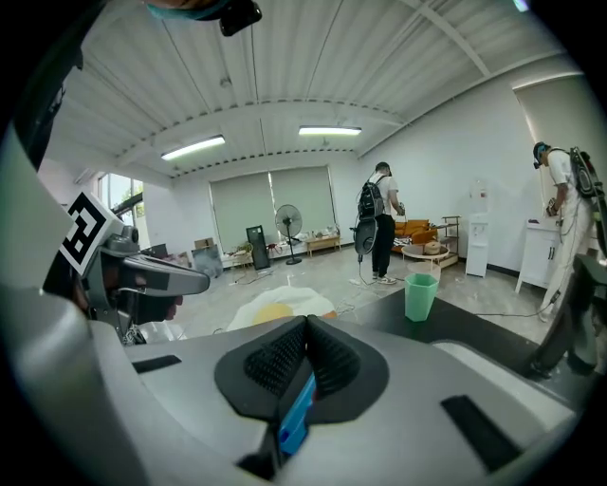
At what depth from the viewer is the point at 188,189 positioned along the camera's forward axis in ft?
11.398

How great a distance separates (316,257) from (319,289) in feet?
6.116

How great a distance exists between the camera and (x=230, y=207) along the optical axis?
3996mm

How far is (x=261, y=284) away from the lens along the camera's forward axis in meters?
2.718

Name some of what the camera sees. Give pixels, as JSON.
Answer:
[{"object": "blue handle", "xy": [296, 419]}]

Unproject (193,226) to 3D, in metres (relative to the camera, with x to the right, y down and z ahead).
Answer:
(-3.488, -0.597, 3.695)

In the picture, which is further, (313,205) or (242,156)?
(313,205)

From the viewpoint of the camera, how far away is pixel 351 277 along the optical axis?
2.345 meters

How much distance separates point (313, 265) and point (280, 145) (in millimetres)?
3210

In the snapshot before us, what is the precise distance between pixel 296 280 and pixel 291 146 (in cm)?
344.6

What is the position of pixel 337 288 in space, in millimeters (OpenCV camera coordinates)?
(430, 630, 2079)

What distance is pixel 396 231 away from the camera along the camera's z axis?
122.41 inches

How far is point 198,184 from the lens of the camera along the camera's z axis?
3.535 metres

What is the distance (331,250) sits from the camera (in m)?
4.546

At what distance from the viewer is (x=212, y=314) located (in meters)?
1.774

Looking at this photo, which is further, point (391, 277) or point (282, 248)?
point (282, 248)

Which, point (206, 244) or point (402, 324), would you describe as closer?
point (402, 324)

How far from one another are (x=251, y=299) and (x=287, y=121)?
3396 mm
